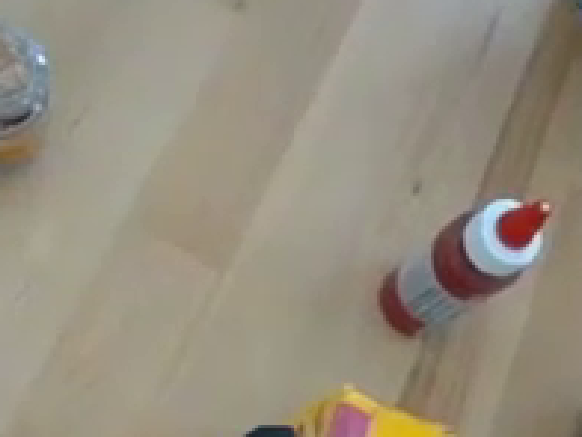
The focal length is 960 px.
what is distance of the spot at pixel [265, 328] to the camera 42.1 cm or so.
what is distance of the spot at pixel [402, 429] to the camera 28.9 cm or so.
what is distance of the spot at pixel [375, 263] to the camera 44.9 cm or so.
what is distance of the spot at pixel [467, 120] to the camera 49.5 cm or so.
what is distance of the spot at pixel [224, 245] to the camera 43.0 cm or so.
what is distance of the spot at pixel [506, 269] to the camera 36.0 cm or so.
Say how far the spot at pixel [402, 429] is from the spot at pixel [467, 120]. Somewhere around 24.3 cm.
